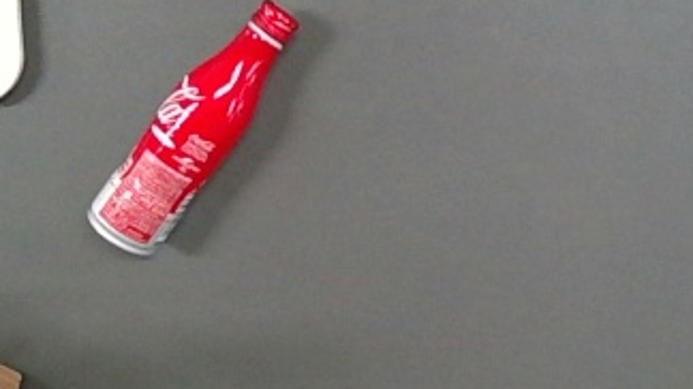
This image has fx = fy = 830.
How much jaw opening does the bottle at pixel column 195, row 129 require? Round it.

Around 5 centimeters

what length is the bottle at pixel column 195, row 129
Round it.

Around 19 centimeters

